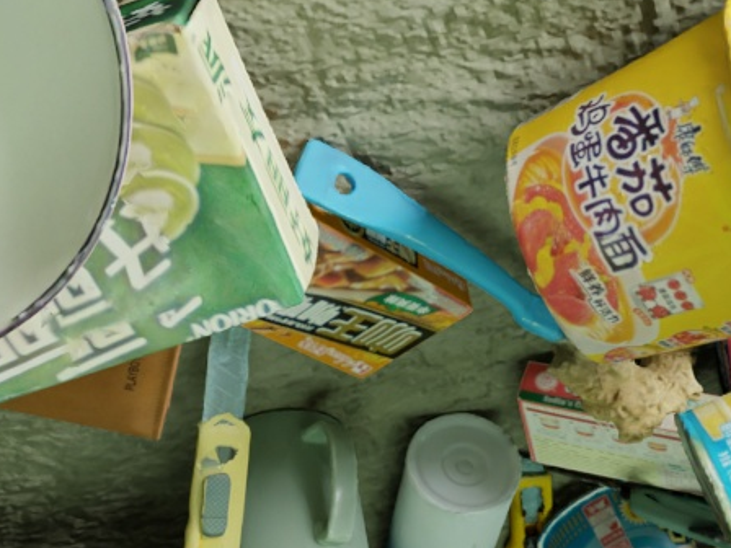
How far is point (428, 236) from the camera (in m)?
0.666
